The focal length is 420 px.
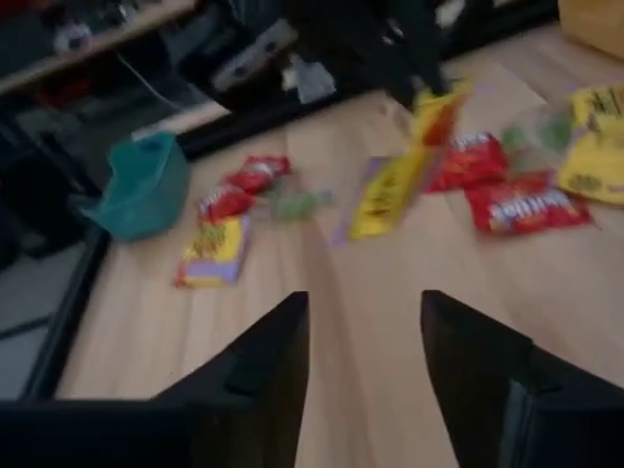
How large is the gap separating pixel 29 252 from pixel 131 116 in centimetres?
119.0

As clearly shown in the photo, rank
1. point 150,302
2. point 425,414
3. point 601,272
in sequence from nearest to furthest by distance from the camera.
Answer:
point 425,414 < point 601,272 < point 150,302

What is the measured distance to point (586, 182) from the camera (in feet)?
1.064

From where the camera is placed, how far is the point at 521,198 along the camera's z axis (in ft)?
1.102

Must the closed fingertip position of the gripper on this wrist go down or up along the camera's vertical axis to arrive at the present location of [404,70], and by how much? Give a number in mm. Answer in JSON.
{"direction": "up", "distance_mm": 85}

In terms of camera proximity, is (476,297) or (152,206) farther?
(152,206)

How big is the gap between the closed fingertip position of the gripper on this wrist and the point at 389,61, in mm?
109

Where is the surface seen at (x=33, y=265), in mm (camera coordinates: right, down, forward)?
(-1513, 173, 2297)

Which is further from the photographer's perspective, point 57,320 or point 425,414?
point 57,320

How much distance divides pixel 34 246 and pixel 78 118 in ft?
4.687

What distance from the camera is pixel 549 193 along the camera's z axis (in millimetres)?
332

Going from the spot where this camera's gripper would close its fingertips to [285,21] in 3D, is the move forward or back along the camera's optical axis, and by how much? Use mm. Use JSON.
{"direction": "forward", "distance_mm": 86}

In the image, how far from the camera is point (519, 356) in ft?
0.223

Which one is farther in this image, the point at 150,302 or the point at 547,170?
the point at 150,302

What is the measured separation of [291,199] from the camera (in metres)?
0.455

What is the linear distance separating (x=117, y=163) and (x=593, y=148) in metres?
0.559

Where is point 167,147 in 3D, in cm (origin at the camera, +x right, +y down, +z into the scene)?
(-18.3, -10.9, 53.6)

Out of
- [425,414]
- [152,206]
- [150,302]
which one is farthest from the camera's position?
[152,206]

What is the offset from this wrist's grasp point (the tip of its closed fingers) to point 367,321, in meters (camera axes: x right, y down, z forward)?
(0.029, 0.046, 0.207)

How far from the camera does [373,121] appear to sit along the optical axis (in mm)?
509

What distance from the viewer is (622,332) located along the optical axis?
247 mm

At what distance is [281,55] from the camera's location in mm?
210

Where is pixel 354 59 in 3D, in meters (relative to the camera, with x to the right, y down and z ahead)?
(0.020, -0.081, 0.194)

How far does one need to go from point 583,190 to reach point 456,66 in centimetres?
27.7

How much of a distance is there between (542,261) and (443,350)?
0.827 ft

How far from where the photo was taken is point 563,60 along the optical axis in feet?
1.515

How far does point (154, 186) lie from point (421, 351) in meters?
0.347
